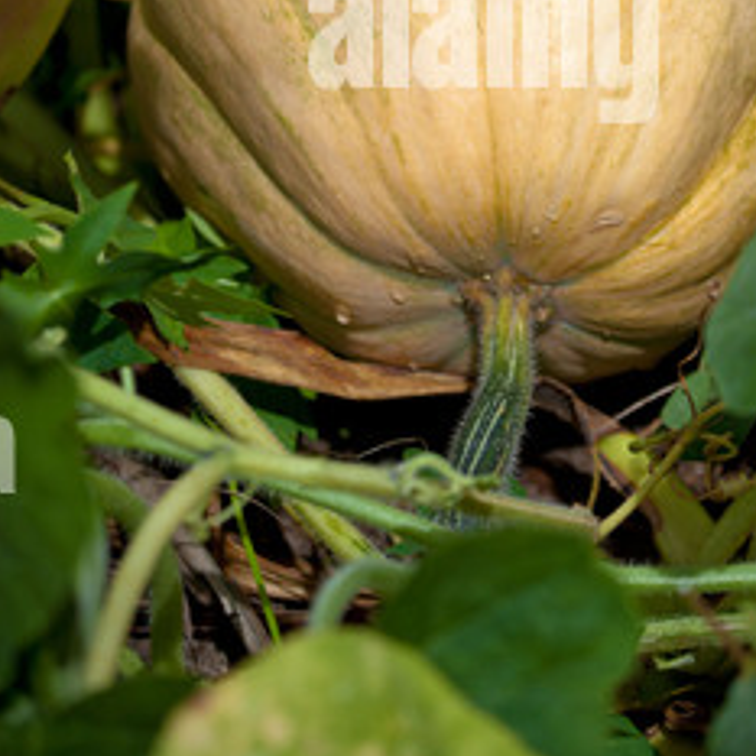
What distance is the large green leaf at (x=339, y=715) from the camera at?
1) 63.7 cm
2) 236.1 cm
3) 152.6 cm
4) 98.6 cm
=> 1
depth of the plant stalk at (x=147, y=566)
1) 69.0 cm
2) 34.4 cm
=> 1
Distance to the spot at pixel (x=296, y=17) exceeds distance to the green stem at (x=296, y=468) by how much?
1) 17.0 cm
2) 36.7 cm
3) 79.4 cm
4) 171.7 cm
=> 1
